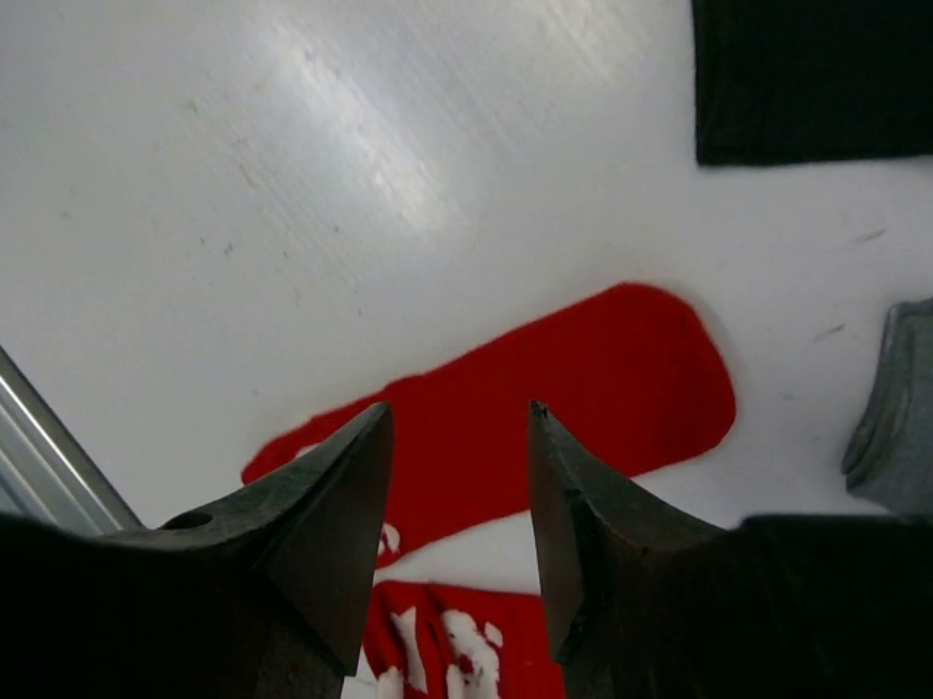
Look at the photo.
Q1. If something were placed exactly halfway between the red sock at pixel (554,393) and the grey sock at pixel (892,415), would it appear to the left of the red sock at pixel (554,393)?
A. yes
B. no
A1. B

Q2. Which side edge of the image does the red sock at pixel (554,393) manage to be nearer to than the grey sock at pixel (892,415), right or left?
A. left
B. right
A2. A

